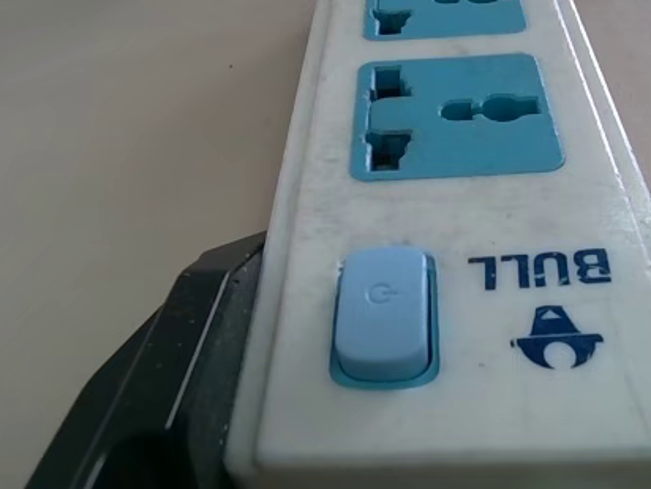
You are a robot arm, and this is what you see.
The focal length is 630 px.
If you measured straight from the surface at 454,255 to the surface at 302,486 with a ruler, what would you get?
1.3 inches
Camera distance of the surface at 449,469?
2.6 inches
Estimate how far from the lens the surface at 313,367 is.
2.9 inches
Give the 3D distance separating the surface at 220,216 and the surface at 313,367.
3.1 inches
